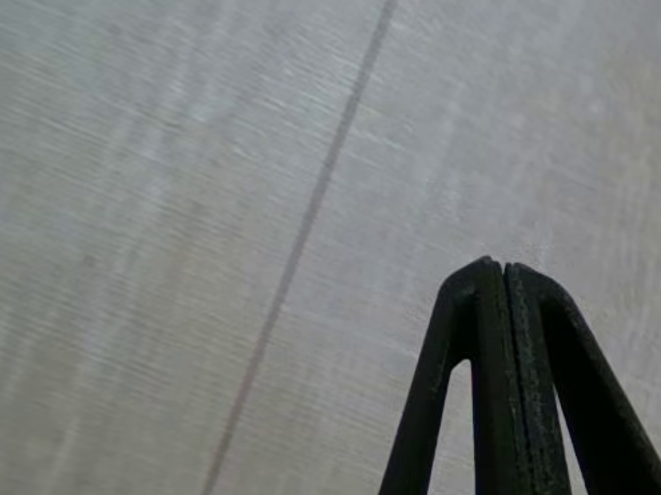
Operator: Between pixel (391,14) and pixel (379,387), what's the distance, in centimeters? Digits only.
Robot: 11.8
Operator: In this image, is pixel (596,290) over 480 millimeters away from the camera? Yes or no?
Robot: no
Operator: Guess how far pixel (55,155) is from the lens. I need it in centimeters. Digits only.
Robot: 26.8
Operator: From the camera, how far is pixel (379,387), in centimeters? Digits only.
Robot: 26.3
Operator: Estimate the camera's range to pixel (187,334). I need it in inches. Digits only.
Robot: 10.2
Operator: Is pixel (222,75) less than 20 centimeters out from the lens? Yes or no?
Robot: no
